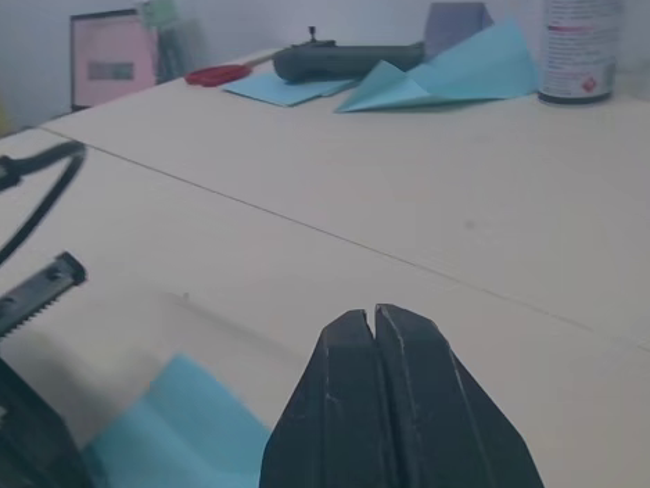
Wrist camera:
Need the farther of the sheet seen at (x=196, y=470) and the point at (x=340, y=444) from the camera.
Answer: The sheet seen at (x=196, y=470) is the more distant one.
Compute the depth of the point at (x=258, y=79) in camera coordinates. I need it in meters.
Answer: Roughly 0.697 meters.
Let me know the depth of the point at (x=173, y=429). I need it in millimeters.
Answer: The camera is 215 millimeters from the point at (x=173, y=429).
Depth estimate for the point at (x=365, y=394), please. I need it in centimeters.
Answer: The point at (x=365, y=394) sits about 6.7 centimeters away.
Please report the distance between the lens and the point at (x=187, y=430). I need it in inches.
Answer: Somewhere near 8.4 inches.
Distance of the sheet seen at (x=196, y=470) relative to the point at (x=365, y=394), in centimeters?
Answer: ~15.6 centimeters
